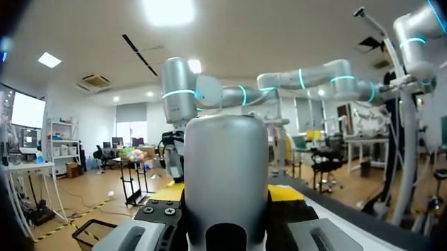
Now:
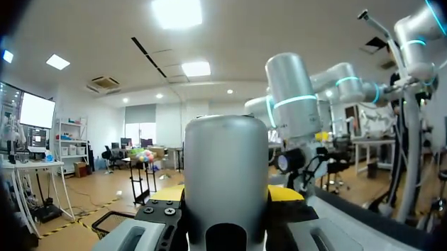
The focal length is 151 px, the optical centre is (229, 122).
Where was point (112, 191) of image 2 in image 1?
[104, 191]
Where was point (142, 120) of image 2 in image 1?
[133, 119]
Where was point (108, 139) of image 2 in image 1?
[99, 138]
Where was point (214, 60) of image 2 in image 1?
[205, 58]
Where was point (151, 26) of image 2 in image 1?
[142, 23]
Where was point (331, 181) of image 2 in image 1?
[324, 180]
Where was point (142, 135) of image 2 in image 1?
[133, 134]
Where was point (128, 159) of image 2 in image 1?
[119, 159]
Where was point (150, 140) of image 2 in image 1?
[142, 139]
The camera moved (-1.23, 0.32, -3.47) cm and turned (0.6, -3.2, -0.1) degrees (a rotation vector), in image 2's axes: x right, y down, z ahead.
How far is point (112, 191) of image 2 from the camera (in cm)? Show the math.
Same point in image 1: (104, 191)
Lens distortion: too large to triangulate
Depth by eye ≈ 209.1 cm
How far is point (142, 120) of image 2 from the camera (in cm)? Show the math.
Same point in image 1: (133, 119)
Lens distortion: too large to triangulate
Depth by eye ≈ 480.8 cm
